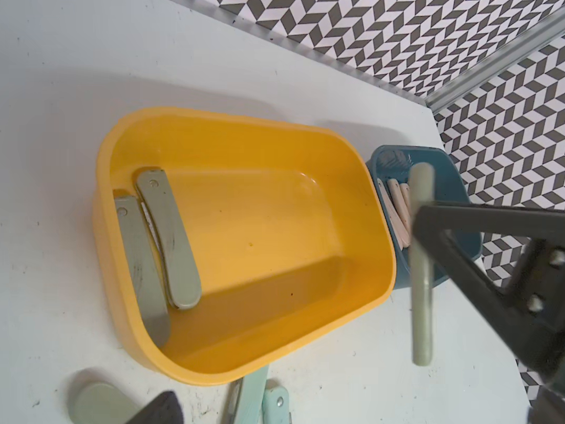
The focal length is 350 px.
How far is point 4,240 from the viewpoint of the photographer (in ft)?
0.768

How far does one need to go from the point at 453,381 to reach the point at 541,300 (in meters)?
0.404

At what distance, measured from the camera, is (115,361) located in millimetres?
248

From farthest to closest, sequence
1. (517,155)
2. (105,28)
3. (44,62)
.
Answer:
(517,155) → (105,28) → (44,62)

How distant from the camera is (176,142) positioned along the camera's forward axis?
11.19 inches

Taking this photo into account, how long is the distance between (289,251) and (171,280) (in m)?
0.124

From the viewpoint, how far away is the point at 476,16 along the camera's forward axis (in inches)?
20.54

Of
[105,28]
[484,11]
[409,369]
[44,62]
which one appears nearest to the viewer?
[44,62]

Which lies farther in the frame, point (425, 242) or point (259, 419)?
point (259, 419)

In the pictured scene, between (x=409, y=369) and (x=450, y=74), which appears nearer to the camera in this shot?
(x=409, y=369)

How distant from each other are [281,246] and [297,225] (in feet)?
0.111

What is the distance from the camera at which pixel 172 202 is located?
0.945ft

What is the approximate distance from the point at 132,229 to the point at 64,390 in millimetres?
95

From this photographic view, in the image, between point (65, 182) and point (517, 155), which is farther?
point (517, 155)

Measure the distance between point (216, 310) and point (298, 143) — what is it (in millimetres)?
158

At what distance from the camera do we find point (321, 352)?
0.351 metres

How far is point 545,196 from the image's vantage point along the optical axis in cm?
61.7

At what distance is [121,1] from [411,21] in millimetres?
394

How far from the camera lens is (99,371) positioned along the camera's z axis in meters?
0.241

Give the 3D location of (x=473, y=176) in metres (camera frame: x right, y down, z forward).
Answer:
(0.421, -0.073, 0.718)

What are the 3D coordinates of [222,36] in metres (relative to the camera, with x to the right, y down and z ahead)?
(-0.062, -0.181, 0.392)

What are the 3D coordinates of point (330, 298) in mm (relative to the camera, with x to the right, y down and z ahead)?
(52, 83, 361)

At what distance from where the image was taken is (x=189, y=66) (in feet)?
1.160
